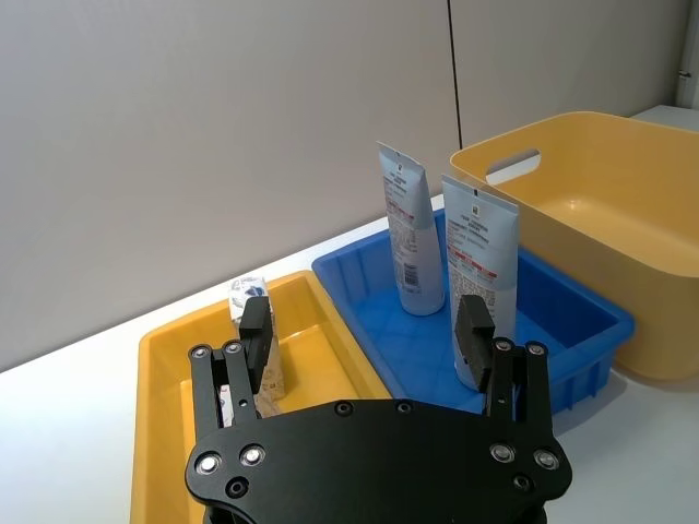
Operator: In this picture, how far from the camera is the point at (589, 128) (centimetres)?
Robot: 44.7
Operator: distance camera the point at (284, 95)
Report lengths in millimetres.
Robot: 495
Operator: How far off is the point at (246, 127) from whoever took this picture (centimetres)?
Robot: 49.5
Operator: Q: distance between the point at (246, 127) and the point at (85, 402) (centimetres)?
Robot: 35.4
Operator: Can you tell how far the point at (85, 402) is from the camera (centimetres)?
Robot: 46.4
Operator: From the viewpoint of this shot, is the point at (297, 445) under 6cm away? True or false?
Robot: false
